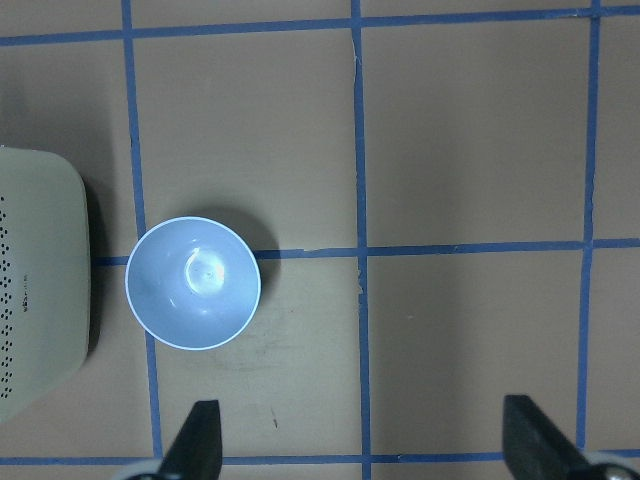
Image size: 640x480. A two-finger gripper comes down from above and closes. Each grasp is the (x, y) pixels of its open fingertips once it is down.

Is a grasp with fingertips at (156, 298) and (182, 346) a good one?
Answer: No

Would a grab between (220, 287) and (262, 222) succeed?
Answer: Yes

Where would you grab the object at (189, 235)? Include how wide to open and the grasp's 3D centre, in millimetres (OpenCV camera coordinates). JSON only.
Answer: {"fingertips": [[159, 216], [186, 258]], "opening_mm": 52, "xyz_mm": [-158, -5, 490]}

